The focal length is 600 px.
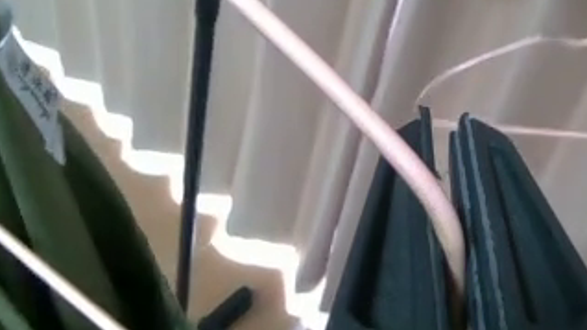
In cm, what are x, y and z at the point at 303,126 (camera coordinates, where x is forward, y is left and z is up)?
(101.5, -2.1, 6.4)

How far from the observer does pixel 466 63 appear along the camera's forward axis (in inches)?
30.42

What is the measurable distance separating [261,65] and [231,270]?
46.5 centimetres

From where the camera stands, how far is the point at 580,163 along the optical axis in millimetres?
745

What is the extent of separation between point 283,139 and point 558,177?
472mm

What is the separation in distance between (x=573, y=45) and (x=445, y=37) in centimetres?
16.5

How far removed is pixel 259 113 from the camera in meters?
1.05

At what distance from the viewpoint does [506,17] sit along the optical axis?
709mm

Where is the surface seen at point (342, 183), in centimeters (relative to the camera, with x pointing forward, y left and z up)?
(103.4, -8.7, -3.2)

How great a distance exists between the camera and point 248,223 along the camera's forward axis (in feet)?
4.09

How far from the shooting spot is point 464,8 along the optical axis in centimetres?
73.2

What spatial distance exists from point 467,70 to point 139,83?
2.352 ft

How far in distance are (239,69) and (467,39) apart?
438 millimetres

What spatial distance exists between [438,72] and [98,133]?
93.8 cm

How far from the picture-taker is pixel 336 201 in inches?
41.90

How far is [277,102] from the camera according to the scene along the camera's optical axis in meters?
1.02

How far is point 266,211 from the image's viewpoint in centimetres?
119.2

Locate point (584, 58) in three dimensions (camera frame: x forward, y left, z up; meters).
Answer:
(0.669, -0.345, 0.128)
